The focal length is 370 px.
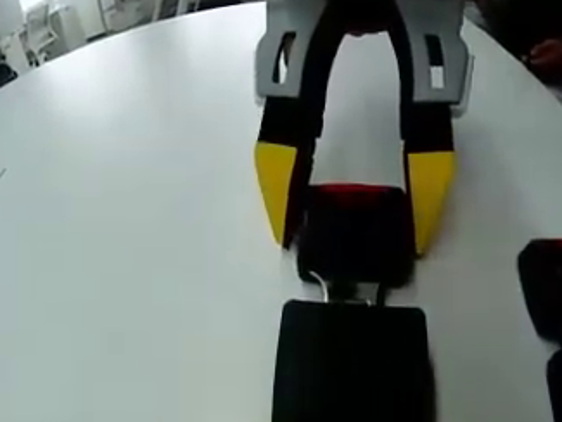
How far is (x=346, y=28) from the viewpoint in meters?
0.188

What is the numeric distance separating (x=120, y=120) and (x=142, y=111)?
0.024 metres

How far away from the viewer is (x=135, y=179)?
248 millimetres

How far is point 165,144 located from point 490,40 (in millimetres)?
424

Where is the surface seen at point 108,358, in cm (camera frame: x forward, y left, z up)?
(15.3, 8.6, -6.6)

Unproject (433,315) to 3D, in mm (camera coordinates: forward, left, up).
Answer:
(145, -66, -45)

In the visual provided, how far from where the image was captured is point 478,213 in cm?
18.3

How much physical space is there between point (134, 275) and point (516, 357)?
19.4 centimetres

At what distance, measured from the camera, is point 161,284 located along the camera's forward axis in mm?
179

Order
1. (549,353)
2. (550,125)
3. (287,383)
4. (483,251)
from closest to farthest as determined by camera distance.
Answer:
(287,383) → (549,353) → (483,251) → (550,125)

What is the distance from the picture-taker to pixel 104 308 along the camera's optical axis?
6.83 inches

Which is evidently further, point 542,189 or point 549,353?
point 542,189

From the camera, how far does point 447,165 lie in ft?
0.478

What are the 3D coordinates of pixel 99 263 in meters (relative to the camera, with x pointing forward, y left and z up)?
(0.196, 0.108, -0.026)

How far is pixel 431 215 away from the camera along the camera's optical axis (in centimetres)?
15.1

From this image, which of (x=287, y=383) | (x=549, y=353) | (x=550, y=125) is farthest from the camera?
(x=550, y=125)

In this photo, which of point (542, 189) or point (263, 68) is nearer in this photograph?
point (263, 68)

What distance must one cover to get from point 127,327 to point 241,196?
98 millimetres

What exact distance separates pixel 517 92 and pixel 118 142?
365mm

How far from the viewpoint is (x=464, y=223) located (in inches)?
7.07

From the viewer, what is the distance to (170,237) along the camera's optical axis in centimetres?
20.1

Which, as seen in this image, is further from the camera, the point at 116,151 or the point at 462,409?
the point at 116,151

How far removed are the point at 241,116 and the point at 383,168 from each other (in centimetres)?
12.5
